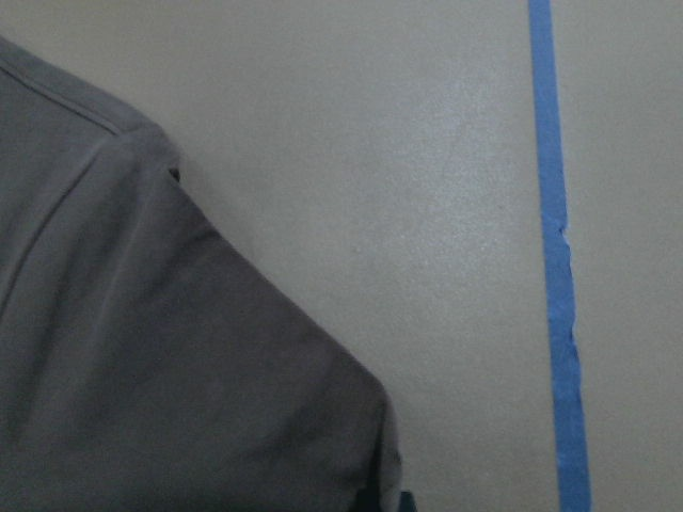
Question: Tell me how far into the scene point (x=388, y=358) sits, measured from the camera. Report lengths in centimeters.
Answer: 17.4 cm

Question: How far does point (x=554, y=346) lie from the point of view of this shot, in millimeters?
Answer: 174 mm

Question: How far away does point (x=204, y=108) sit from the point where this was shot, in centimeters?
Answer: 21.5 cm

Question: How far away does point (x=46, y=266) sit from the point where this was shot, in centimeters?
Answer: 18.9 cm

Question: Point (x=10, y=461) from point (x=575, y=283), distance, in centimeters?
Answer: 20.5 cm

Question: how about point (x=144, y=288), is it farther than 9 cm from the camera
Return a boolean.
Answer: True

